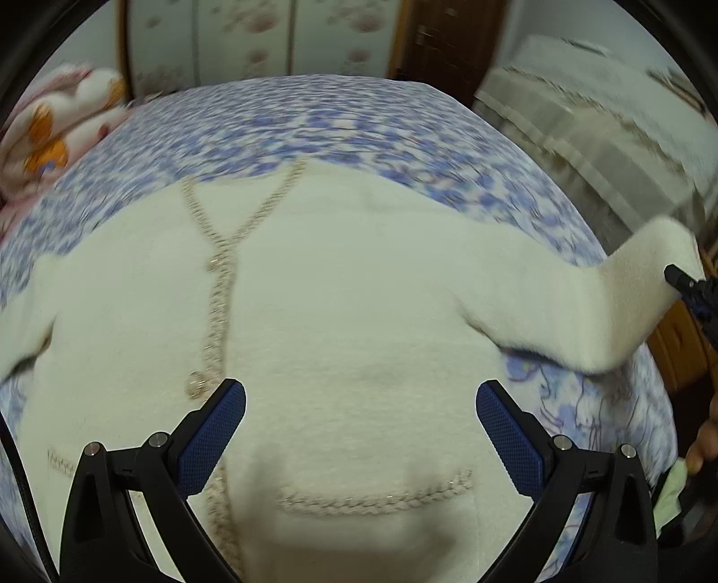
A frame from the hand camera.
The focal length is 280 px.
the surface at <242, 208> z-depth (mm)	299
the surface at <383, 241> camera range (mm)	281
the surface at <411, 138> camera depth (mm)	471
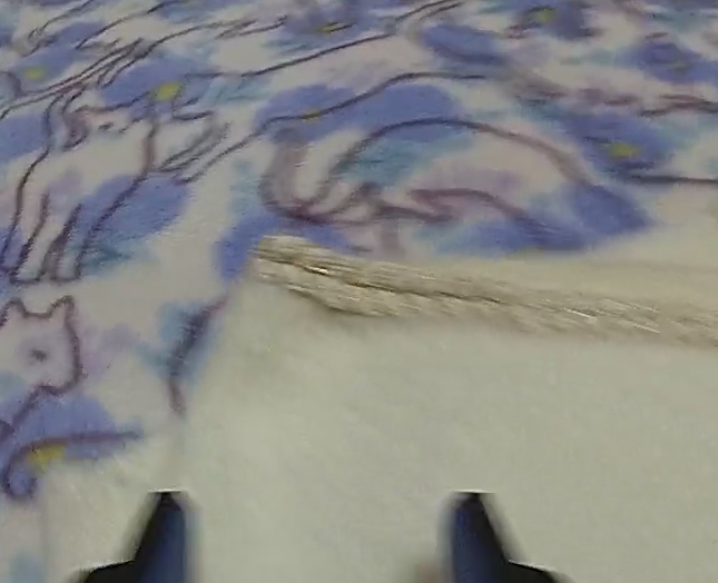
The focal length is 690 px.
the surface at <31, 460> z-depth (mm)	167
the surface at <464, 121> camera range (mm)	255
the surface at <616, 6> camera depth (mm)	317
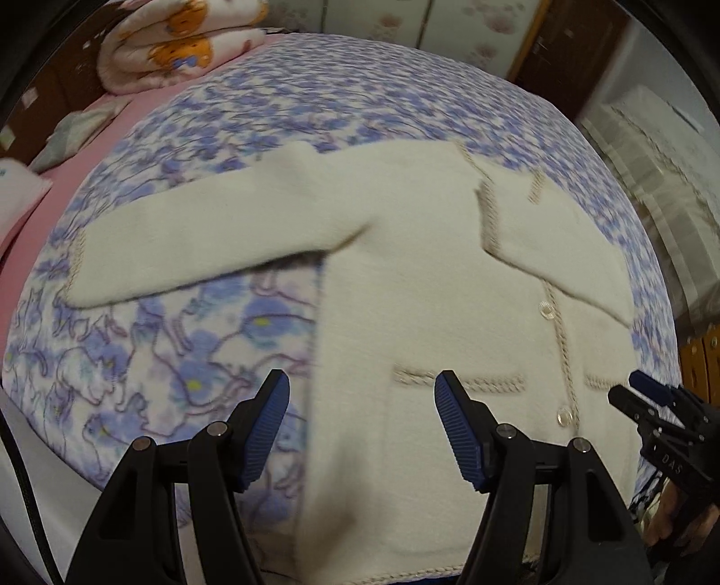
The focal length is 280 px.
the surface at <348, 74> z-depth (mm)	574
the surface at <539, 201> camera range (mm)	396
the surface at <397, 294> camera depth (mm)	271
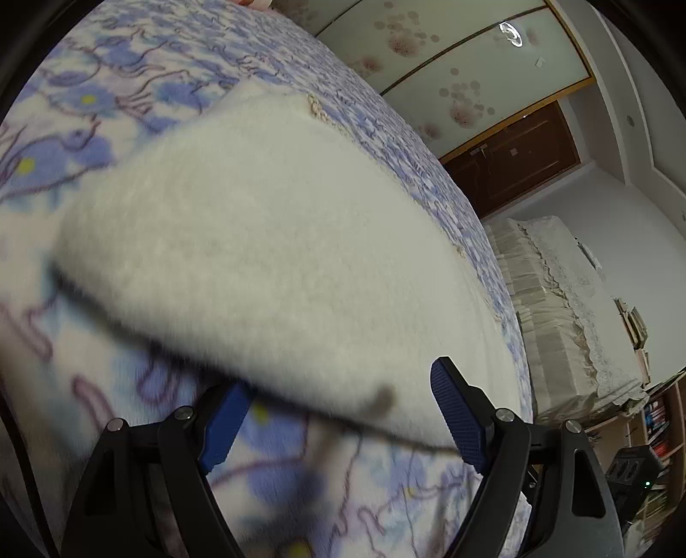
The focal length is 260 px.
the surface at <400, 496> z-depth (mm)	130
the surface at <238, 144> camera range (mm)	121
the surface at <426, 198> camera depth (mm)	474
